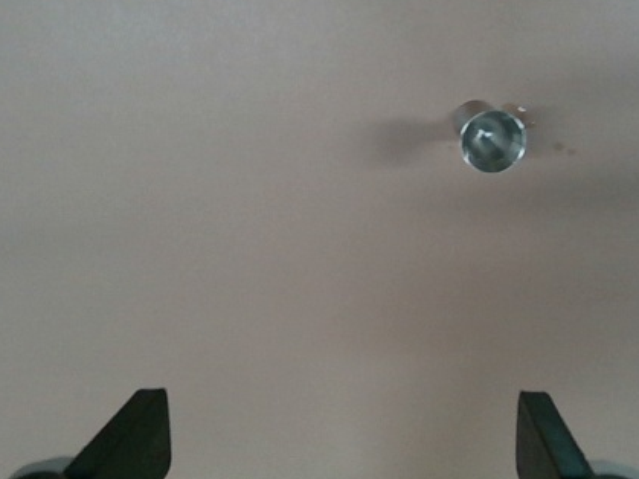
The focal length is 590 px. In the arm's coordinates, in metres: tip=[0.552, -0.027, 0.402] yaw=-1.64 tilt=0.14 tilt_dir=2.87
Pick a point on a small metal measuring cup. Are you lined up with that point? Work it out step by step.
Small metal measuring cup: at (493, 136)
Spot straight below the gripper: (381, 172)
Gap right in the image ≈ 0.089 m
Gap up in the image ≈ 0.044 m
Image right, in the arm's axes = (cos(yaw), sin(yaw)) = (cos(-1.64), sin(-1.64)) = (-0.069, -0.998)
Image up, in the arm's axes = (-sin(yaw), cos(yaw)) = (0.998, -0.069)
Move = gap right × image right + gap up × image up = 0.089 × (-0.069, -0.998) + 0.044 × (0.998, -0.069) = (0.038, -0.092) m
New position = tip + move = (0.552, -0.027) + (0.038, -0.092) = (0.590, -0.119) m
Length of the move = √(0.038² + (-0.092)²) = 0.100 m
Lined up (within 0.02 m)? 0.100 ≥ 0.02, so no
